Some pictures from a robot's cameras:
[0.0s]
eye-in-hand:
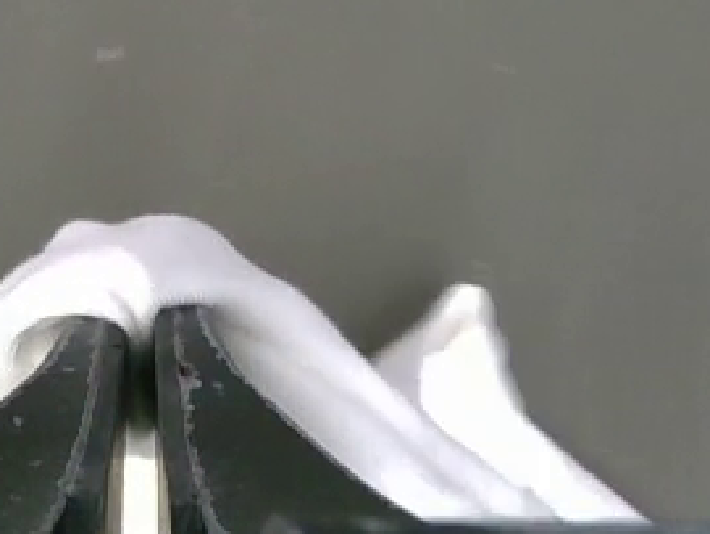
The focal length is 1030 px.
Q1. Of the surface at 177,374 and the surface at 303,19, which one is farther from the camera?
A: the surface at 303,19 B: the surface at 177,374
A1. A

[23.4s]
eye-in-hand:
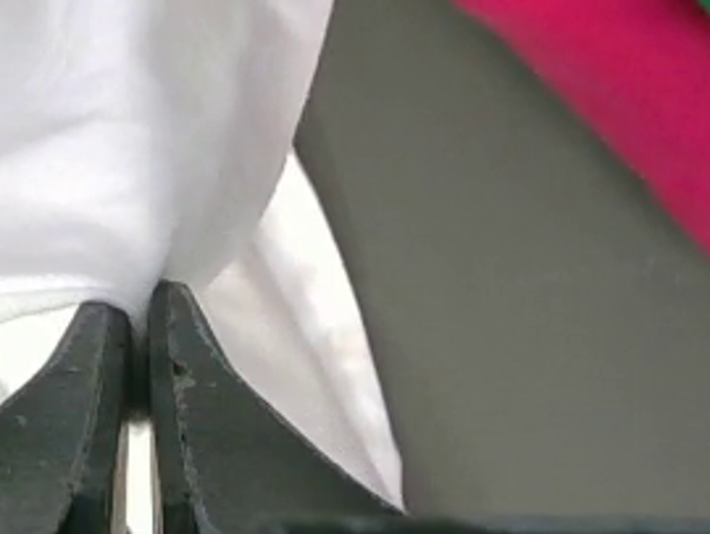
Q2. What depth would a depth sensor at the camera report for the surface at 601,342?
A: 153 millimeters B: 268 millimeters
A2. B

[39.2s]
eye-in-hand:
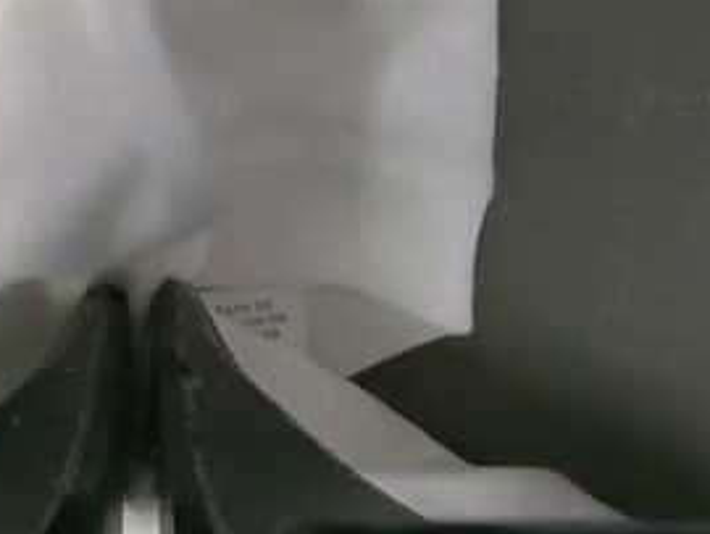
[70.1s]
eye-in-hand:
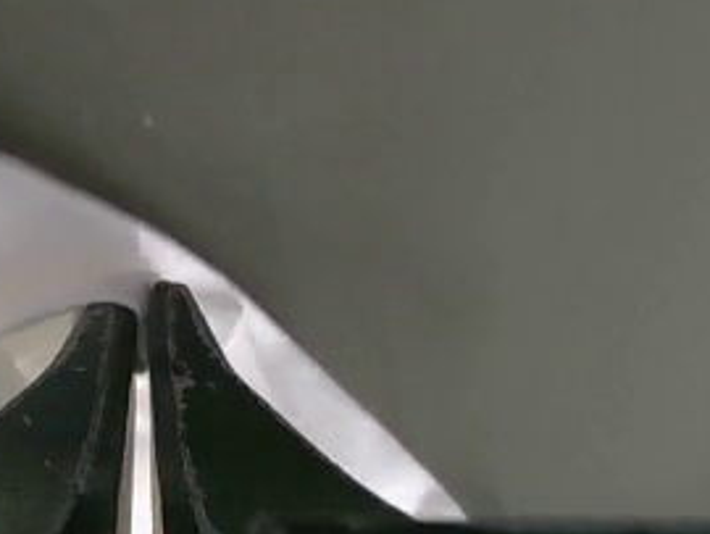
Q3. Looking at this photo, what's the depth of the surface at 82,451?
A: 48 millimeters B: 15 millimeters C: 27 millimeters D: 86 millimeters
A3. D

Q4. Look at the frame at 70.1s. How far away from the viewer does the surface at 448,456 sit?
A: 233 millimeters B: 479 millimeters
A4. A

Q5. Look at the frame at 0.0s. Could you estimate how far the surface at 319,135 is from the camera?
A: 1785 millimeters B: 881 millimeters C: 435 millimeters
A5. C

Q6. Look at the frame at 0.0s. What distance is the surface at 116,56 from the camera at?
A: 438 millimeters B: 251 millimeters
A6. A

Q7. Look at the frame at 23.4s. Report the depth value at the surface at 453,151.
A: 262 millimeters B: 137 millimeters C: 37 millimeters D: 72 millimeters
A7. A

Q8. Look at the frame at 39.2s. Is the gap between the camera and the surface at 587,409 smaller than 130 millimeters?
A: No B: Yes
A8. A

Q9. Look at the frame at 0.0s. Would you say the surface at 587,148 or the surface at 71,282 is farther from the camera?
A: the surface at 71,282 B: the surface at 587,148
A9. B

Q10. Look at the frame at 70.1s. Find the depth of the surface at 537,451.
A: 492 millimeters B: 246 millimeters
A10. B

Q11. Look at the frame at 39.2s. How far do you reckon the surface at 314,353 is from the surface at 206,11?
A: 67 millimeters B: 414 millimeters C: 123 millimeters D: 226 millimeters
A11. A

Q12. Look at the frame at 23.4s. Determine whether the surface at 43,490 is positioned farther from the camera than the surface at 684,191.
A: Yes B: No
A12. B

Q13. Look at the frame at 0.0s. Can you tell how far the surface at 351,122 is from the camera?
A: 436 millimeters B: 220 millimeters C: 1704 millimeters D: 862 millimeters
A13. A

